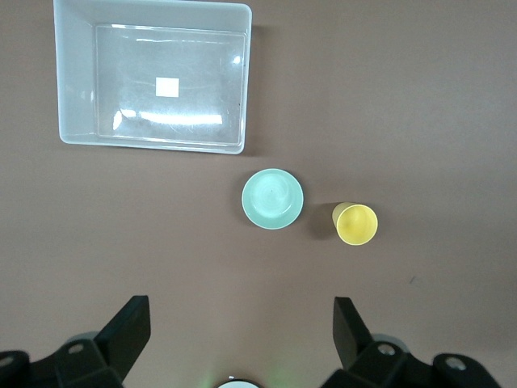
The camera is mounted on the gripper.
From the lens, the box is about 558 mm away.
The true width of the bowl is 124 mm.
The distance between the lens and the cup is 626 mm.
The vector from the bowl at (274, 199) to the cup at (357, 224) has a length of 175 mm.
